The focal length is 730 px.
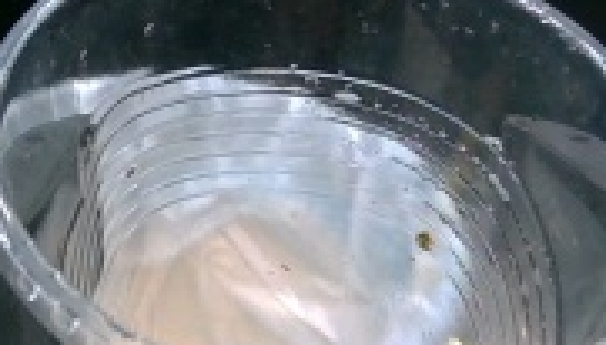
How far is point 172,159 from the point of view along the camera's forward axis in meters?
0.126

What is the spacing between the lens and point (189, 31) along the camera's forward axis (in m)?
0.113

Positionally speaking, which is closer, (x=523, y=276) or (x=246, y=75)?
(x=523, y=276)

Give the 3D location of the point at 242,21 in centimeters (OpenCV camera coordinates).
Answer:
(-1.0, -2.5, 11.8)

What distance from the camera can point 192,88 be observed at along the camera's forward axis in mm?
120

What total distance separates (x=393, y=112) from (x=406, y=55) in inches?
0.46

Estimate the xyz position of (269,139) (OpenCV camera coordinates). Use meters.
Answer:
(-0.006, -0.006, 0.134)

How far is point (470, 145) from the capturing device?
115mm

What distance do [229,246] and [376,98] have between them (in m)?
0.043

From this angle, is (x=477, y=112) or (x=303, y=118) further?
(x=303, y=118)

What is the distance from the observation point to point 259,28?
121 millimetres

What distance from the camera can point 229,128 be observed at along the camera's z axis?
13.0cm

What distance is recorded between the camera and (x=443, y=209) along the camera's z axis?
125 millimetres

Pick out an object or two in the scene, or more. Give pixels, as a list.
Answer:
- cup (329, 219)

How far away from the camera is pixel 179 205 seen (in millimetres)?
134

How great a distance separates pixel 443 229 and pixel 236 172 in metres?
0.039

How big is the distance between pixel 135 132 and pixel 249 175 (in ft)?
0.098

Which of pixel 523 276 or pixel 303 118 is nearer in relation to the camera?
pixel 523 276
